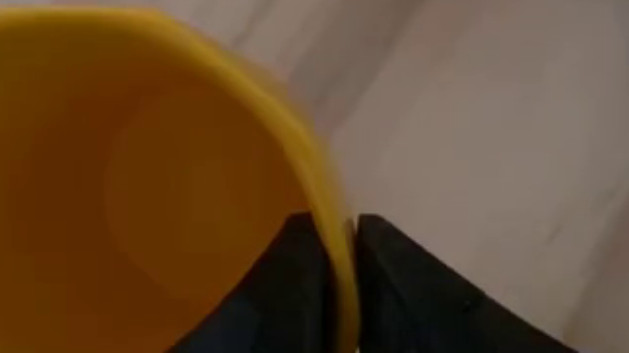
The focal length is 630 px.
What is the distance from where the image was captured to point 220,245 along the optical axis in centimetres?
14.9

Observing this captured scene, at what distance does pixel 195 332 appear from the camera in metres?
0.067

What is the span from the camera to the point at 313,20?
9.50 inches

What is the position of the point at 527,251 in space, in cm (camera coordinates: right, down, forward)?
(8.2, 2.9, 24.8)

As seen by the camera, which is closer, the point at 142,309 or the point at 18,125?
the point at 18,125

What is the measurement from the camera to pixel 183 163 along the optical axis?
5.75 inches

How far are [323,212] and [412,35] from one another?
171 mm

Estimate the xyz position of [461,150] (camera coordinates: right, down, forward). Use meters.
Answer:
(0.056, -0.010, 0.246)

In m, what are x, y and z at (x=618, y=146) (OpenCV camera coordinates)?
(0.120, -0.012, 0.252)

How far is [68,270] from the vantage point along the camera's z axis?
138 millimetres

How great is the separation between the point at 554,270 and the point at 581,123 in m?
0.059

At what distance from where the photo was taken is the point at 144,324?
144mm

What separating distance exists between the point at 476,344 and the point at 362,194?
177 millimetres

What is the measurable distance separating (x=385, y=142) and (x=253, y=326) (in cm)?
18.1

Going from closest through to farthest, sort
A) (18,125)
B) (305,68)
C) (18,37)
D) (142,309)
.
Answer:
1. (18,37)
2. (18,125)
3. (142,309)
4. (305,68)

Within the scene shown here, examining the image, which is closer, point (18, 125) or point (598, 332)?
point (18, 125)

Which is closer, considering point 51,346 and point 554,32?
point 51,346

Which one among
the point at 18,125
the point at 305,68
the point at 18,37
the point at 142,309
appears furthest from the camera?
the point at 305,68

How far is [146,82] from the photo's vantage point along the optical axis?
5.20 inches

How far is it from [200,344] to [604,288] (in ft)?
0.739

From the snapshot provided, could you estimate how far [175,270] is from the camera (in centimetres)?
15.2

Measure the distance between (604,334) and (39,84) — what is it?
227mm

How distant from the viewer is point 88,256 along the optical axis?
143 millimetres
